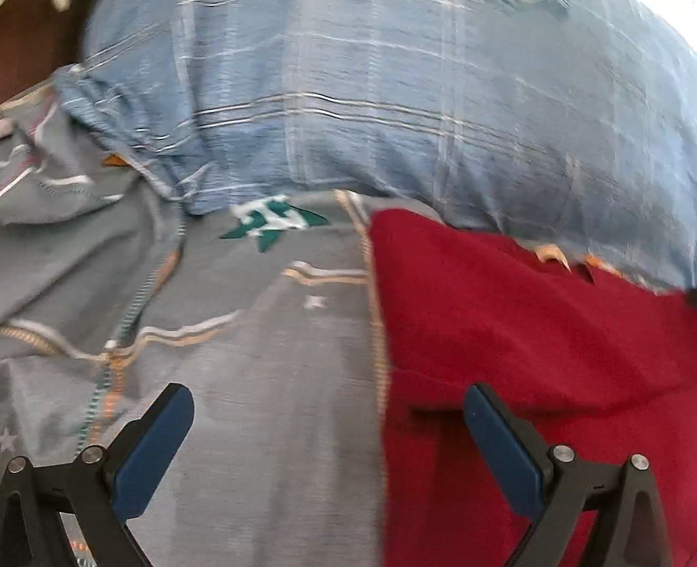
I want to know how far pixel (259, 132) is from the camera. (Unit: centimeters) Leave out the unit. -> 27.7
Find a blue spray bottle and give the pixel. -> blue spray bottle not found
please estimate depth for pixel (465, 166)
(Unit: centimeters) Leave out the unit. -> 28.9
